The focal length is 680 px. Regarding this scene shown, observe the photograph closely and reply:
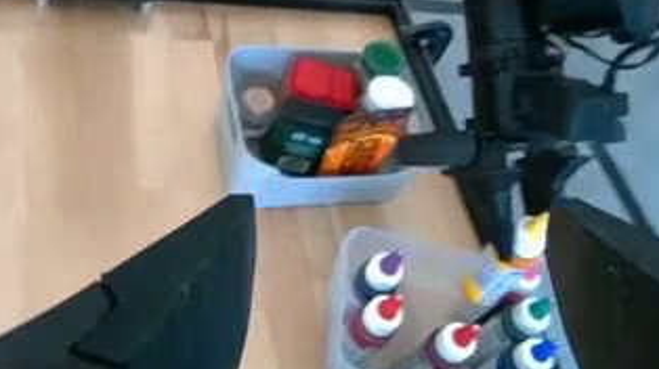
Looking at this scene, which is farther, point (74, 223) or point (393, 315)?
point (74, 223)

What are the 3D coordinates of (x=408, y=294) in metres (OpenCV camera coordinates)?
(0.074, 0.102, 0.654)

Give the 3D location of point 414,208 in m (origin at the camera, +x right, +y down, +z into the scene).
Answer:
(0.088, 0.023, 0.713)

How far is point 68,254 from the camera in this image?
57.0 centimetres

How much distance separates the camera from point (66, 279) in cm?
55.9

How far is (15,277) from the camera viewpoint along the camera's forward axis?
21.50 inches

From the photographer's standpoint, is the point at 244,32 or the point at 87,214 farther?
the point at 244,32

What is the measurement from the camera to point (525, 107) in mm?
465

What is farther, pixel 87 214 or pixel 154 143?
pixel 154 143

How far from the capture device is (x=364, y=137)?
62.1 centimetres

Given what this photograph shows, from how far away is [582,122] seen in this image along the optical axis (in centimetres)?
43.5

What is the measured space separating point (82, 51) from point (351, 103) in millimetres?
277

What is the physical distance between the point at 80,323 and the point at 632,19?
432mm

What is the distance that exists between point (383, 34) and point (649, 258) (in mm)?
791

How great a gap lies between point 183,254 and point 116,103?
614mm

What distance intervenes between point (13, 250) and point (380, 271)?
293 millimetres

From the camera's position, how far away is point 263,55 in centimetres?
66.2

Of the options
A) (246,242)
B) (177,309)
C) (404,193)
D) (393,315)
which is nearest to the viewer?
(177,309)

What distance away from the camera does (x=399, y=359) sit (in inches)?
23.86

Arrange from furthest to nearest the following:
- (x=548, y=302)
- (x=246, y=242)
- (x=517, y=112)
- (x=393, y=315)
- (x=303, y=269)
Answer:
1. (x=303, y=269)
2. (x=548, y=302)
3. (x=393, y=315)
4. (x=517, y=112)
5. (x=246, y=242)

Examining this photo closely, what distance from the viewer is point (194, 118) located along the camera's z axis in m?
0.683

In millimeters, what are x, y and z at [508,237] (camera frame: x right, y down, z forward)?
(129, 37, 493)

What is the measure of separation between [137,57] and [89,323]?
2.206 feet
